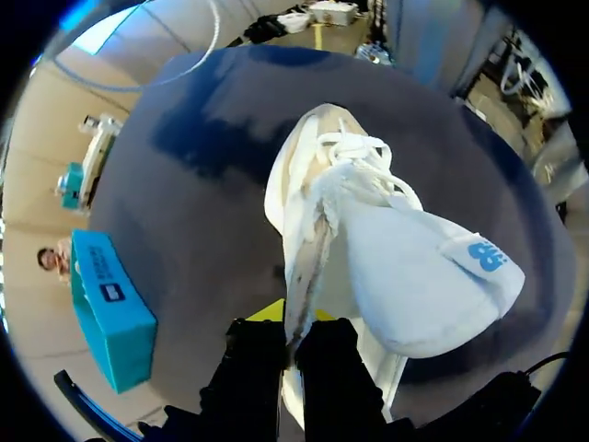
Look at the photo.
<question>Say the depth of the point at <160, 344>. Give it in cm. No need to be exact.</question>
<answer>Measured from the camera, the point at <160, 344> is 30 cm away.</answer>
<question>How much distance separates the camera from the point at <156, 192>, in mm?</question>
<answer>The estimated depth of the point at <156, 192> from the camera is 329 mm.</answer>
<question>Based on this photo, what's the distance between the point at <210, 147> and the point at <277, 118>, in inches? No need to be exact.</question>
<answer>The point at <210, 147> and the point at <277, 118> sit about 5 in from each other.</answer>
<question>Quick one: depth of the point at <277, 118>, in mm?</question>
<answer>From the viewpoint of this photo, the point at <277, 118> is 267 mm away.</answer>
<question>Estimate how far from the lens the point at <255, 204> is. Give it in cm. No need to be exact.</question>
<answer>The point at <255, 204> lies at roughly 26 cm from the camera.</answer>
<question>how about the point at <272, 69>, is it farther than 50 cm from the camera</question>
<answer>no</answer>
